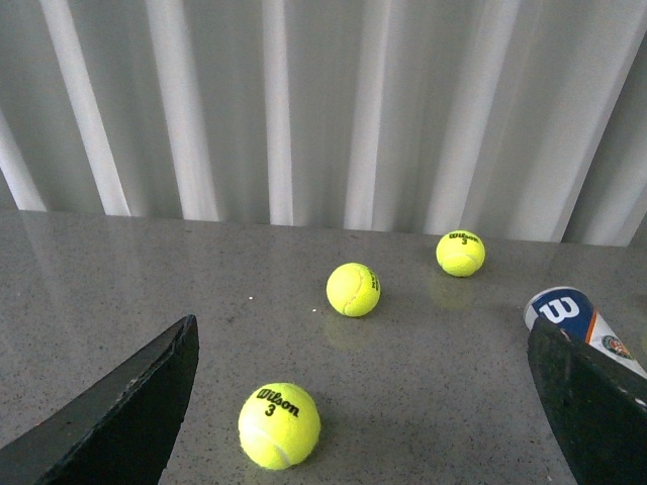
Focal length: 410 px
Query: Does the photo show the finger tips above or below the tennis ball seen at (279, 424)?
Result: The finger tips appear above the tennis ball seen at (279, 424) in the photo.
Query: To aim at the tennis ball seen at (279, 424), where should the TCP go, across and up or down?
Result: Roughly 1.7 inches left and 8.0 inches down.
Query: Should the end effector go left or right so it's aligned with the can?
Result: Right for the can.
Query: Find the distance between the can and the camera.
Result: Looks like 14.8 inches.
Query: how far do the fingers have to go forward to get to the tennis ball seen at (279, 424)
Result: 4.9 inches along the approach axis.
